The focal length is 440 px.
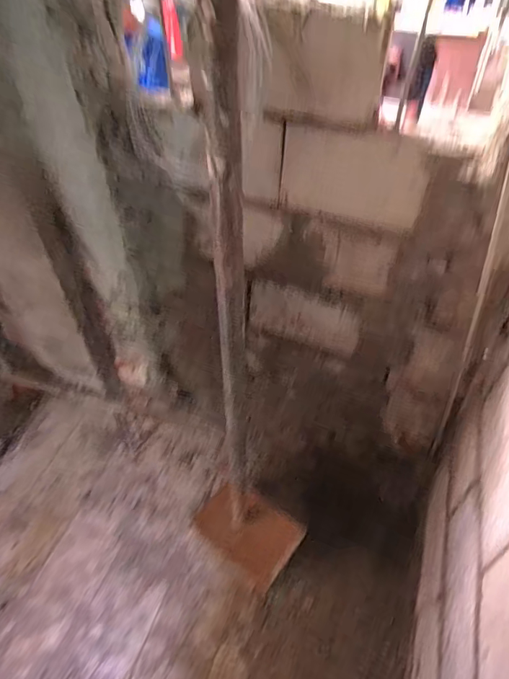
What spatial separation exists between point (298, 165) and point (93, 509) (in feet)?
4.204

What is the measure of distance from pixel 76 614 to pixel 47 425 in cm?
68.0

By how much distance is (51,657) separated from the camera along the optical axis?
1.195m

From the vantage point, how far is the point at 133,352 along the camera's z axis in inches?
66.85

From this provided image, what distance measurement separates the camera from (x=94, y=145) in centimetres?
114.0

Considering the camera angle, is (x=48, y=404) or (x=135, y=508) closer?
(x=135, y=508)

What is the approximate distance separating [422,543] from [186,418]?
36.98 inches

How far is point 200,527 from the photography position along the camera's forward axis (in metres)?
1.422

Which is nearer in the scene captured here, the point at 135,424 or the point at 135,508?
the point at 135,508

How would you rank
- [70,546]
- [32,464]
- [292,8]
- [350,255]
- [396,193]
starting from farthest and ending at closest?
[32,464] > [70,546] > [350,255] > [396,193] > [292,8]

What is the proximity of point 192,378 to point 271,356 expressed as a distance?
0.371 metres

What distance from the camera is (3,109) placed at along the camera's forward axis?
106.1cm

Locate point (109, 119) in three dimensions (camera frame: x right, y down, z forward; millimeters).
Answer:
(-349, -528, 1048)

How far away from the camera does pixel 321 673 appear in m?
1.181

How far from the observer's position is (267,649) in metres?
1.231

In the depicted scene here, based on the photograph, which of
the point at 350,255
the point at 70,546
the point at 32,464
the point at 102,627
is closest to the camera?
the point at 350,255

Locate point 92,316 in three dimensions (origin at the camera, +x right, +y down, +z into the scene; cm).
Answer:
(-58.3, -8.4, 157.3)

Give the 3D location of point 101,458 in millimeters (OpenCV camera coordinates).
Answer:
(-575, 445, 1639)

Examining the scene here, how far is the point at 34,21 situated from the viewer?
920mm

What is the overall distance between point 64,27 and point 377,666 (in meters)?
1.743

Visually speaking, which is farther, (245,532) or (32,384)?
(32,384)

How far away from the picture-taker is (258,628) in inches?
49.46

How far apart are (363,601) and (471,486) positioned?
0.529 meters
